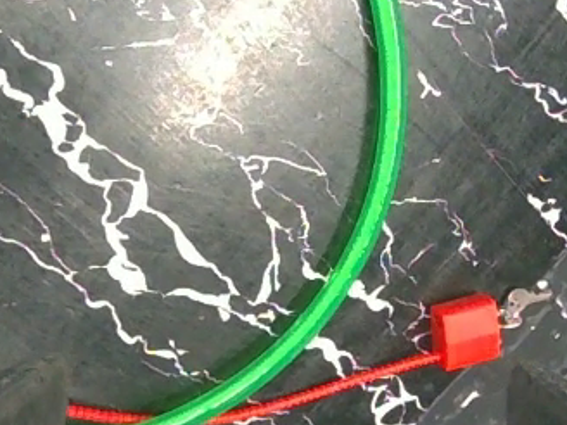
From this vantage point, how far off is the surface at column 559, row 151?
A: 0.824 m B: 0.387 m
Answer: B
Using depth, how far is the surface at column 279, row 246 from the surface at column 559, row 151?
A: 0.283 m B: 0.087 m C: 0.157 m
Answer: C
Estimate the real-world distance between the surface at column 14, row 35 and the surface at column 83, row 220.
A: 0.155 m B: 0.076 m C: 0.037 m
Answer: B
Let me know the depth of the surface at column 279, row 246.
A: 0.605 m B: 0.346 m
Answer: B
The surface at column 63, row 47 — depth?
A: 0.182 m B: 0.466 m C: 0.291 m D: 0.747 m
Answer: C
